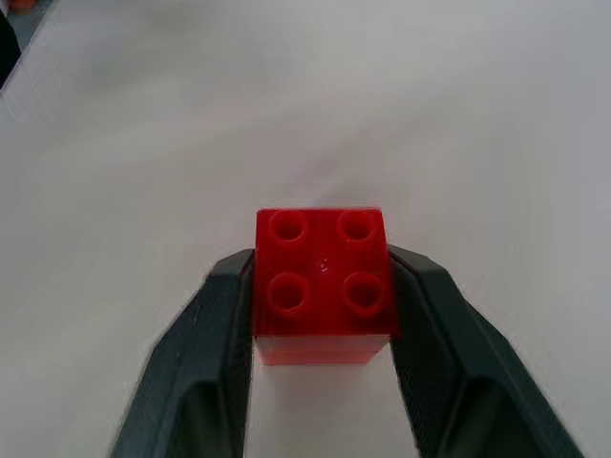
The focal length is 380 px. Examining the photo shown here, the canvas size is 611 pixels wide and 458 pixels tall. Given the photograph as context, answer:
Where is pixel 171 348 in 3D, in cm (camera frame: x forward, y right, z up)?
(6.1, -2.1, -2.0)

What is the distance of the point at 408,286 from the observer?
0.07m

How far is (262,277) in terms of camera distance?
8.4 centimetres

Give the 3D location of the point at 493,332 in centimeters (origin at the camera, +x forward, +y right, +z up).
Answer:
(6.3, 3.2, -1.8)

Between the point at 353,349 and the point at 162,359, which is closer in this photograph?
the point at 162,359

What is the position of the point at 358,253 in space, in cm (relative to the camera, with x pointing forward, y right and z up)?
(8.6, 1.3, -0.6)

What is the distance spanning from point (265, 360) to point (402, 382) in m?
0.04

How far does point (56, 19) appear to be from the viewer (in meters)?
0.20

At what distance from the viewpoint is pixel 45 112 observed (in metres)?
0.17

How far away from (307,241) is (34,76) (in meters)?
0.18

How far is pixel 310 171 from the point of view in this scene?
0.15m

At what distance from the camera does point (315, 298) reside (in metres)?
0.08

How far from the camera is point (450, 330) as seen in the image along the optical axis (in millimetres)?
62

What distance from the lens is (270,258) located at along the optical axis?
86mm

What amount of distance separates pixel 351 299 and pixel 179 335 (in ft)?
0.12

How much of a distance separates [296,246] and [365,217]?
0.058ft

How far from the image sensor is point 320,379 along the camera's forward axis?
9.1cm

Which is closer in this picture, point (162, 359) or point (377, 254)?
point (162, 359)

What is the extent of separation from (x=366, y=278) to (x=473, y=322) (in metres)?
0.02

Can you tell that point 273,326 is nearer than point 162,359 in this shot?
No
